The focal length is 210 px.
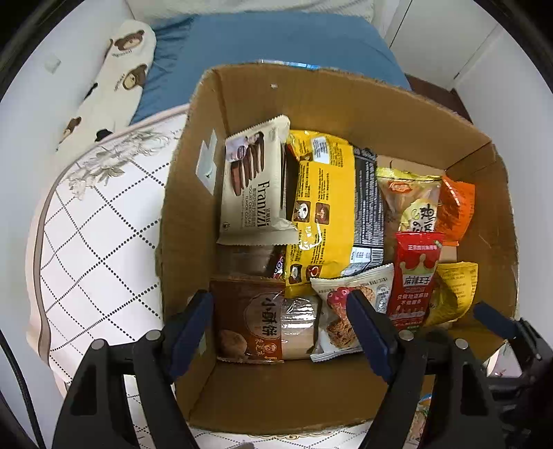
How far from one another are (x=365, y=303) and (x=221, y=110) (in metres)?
0.184

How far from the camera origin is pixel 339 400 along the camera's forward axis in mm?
112

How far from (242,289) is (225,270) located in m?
0.033

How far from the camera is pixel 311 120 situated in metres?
0.180

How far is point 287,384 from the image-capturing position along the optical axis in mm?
139

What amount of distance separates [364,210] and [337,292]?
7.8 cm

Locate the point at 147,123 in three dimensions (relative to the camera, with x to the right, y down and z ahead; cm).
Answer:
(-21.5, -18.2, 26.7)

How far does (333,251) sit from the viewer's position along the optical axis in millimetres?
169

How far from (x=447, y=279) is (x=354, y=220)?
132 mm

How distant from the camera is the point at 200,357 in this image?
0.130 meters

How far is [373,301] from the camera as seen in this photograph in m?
0.168

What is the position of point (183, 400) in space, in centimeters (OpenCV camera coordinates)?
(-5.6, 10.0, 8.9)

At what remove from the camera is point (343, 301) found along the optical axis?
162 mm

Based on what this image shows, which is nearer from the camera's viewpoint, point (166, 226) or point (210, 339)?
point (166, 226)

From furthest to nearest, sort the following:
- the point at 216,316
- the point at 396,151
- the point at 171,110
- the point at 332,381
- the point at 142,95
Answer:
1. the point at 142,95
2. the point at 171,110
3. the point at 396,151
4. the point at 216,316
5. the point at 332,381

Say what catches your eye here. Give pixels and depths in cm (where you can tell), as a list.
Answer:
- blue bed [277,41]
- white oat cookie pack [341,311]
- brown biscuit pack [252,325]: 16.8 cm
- yellow-black pack [328,207]: 17.0 cm
- white Franzzi pack [256,187]: 16.7 cm
- red pack [415,276]: 17.2 cm

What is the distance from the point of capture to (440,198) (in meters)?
0.187

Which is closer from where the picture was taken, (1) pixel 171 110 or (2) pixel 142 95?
(1) pixel 171 110
